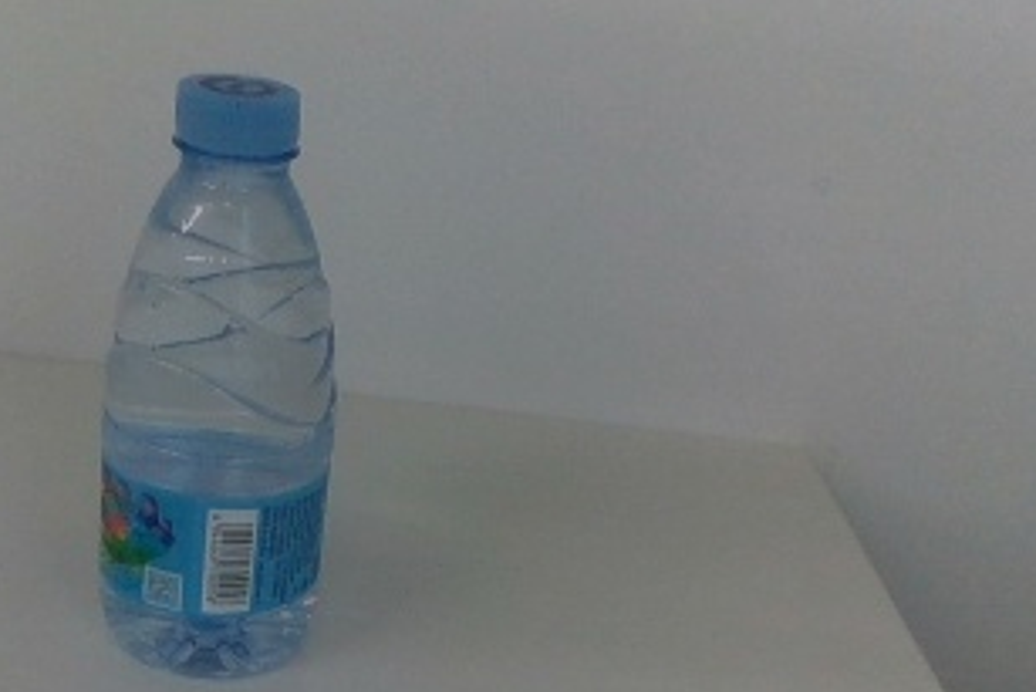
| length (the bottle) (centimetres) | 17 |
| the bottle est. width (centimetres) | 6 |
